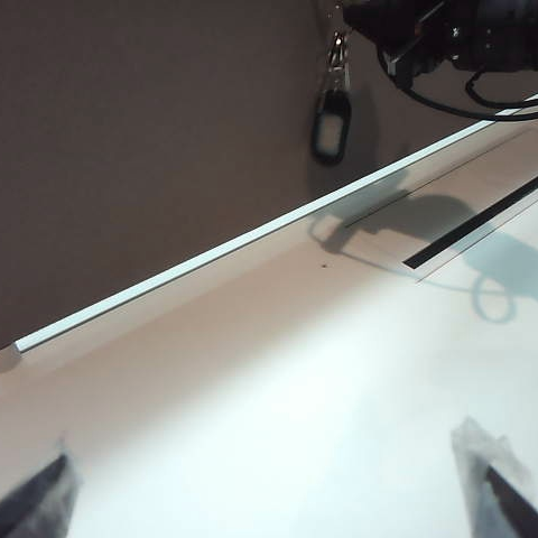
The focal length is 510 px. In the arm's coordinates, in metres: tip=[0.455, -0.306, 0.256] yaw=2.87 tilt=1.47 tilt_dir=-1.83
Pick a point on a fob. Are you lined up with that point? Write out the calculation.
Fob: at (331, 126)
Where the gripper would land, going straight down: below the picture
Offset right in the picture ≈ 0.013 m
Offset up in the picture ≈ 0.424 m
Picture right, in the arm's axes = (cos(yaw), sin(yaw)) = (cos(2.87), sin(2.87)) = (-0.963, 0.268)
Picture up, in the arm's axes = (-sin(yaw), cos(yaw)) = (-0.268, -0.963)
Move = offset right × picture right + offset up × picture up = 0.013 × (-0.963, 0.268) + 0.424 × (-0.268, -0.963) = (-0.126, -0.405) m
Target = tip + move = (0.455, -0.306) + (-0.126, -0.405) = (0.329, -0.711) m
Length of the move = √((-0.126)² + (-0.405)²) = 0.424 m
Lined up (within 0.02 m)? 0.424 ≥ 0.02, so no
